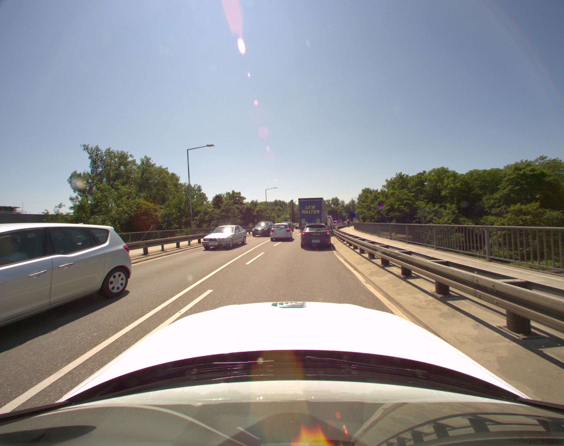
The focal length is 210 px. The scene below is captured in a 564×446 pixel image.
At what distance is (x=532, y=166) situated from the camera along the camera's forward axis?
169 ft

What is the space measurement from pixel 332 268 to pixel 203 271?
419 centimetres

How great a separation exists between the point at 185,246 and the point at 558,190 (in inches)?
3357

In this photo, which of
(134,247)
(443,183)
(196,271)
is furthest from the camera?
(443,183)

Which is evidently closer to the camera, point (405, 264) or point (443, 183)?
point (405, 264)

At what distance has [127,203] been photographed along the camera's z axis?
152 feet

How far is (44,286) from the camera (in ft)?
10.6

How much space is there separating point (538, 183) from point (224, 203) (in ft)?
244

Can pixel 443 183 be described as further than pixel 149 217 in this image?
Yes

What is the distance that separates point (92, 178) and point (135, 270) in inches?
3006

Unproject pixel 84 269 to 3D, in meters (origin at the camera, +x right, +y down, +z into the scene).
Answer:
(-3.63, 0.84, 3.80)

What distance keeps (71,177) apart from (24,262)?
3099 inches

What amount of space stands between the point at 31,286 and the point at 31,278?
0.12 metres

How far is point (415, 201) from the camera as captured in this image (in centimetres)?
5683

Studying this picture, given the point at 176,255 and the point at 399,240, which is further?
the point at 399,240

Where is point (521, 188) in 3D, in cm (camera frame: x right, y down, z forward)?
(5638, -792, 5063)

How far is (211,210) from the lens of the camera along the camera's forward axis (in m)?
43.2

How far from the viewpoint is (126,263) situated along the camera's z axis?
483 centimetres

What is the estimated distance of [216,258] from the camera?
8909 mm

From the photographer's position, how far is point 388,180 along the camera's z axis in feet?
246

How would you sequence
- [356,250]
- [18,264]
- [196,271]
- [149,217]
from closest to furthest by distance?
1. [18,264]
2. [196,271]
3. [356,250]
4. [149,217]

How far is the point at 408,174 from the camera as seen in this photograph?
66.7 metres

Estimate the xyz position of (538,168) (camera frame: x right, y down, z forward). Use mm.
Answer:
(62416, -13037, 52152)
